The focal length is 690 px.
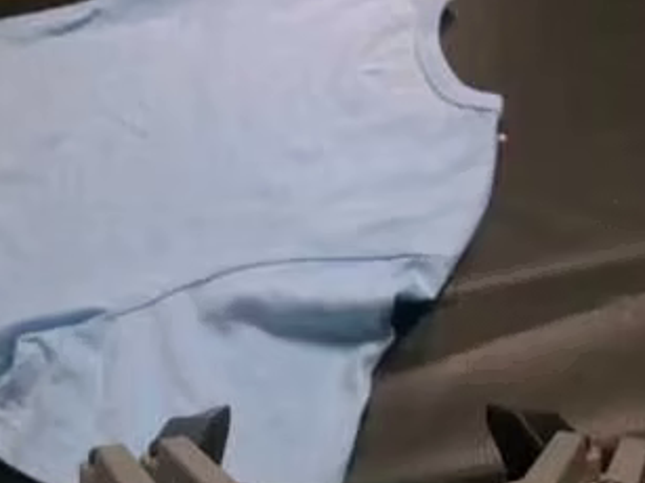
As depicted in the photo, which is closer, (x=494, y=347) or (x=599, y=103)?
(x=494, y=347)

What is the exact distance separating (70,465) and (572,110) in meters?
0.323

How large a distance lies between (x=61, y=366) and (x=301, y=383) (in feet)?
0.356

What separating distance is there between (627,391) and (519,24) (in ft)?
1.021

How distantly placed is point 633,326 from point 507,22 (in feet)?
0.937

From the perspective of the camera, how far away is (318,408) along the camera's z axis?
273 mm

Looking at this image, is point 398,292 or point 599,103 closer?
point 398,292

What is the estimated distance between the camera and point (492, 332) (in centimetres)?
29.0

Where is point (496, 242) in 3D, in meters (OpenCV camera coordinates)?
(0.083, 0.001, 0.330)

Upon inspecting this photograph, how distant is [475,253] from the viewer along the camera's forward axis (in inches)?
12.88

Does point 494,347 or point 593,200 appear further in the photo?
point 593,200

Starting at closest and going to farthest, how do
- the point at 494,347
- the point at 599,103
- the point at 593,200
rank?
the point at 494,347 < the point at 593,200 < the point at 599,103

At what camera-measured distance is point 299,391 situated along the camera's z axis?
280 mm

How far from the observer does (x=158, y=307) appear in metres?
0.321

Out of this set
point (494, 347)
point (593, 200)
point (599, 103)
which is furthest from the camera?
point (599, 103)

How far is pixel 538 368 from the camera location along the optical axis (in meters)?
0.273

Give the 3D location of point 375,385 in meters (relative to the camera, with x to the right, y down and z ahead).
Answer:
(0.021, 0.058, 0.278)

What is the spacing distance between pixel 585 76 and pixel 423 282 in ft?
0.681

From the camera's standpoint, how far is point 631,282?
0.985 ft

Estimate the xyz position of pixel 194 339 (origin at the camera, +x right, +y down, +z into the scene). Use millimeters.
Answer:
(-57, 43, 306)

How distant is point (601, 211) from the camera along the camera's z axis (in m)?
0.336

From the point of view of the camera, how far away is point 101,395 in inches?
11.43

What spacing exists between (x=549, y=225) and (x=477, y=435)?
0.405ft
